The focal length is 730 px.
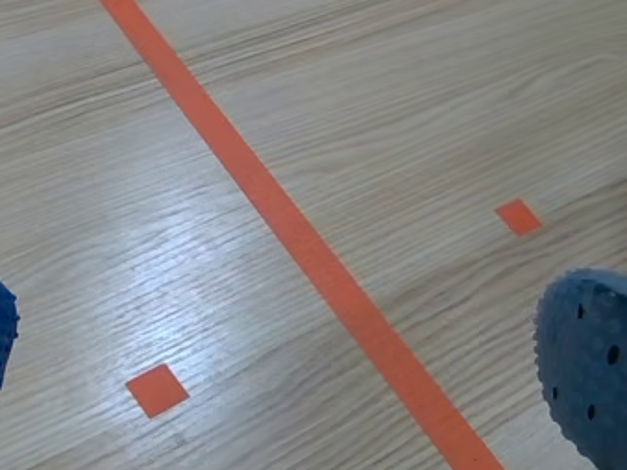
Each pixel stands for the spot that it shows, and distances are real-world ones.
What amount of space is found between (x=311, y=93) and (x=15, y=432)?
0.255m

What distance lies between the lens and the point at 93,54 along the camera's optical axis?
424mm

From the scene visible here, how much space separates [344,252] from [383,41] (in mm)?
173

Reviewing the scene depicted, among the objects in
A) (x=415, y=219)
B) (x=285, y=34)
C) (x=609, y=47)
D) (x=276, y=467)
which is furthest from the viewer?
(x=609, y=47)

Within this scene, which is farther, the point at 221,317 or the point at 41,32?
the point at 41,32

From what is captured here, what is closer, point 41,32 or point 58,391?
point 58,391

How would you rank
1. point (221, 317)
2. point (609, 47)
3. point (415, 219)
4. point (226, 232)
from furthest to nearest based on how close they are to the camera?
point (609, 47) → point (415, 219) → point (226, 232) → point (221, 317)

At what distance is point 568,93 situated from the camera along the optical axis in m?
0.477

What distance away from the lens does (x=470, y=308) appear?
14.27 inches

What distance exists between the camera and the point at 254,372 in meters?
0.319

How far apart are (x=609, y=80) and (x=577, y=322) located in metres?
0.430

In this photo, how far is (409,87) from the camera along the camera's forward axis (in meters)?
0.454

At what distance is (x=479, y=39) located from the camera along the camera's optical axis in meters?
0.495

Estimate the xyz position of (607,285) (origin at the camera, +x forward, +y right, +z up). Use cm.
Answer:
(9.9, 3.8, -0.7)

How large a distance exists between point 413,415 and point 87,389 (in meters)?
0.142

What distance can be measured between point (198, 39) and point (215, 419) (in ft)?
0.812

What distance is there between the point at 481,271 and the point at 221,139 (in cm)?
15.4

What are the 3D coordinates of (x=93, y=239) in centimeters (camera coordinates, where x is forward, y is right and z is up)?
(34.5, -10.7, -0.2)

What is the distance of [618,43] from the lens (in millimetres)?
517

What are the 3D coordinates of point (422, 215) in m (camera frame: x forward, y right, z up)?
(0.393, 0.056, 0.010)

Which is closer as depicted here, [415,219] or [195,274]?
[195,274]

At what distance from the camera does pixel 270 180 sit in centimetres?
38.9

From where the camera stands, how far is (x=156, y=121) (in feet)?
1.312
